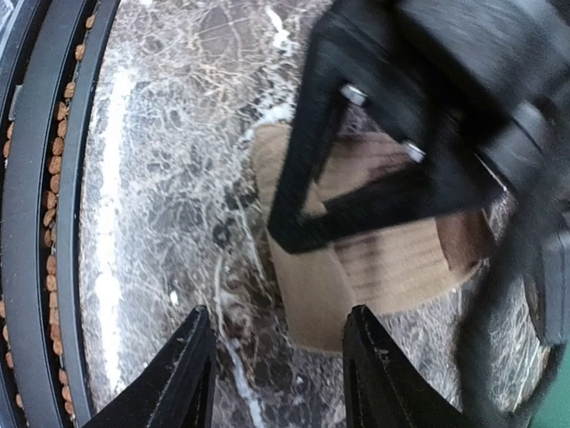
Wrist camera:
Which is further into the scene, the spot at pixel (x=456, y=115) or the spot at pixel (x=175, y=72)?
spot at pixel (x=175, y=72)
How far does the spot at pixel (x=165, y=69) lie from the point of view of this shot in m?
0.135
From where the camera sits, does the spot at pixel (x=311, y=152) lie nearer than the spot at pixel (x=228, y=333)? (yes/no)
Yes.
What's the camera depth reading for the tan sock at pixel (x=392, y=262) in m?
0.142
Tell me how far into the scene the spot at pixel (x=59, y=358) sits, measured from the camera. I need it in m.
0.103
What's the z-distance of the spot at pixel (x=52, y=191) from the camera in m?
0.115
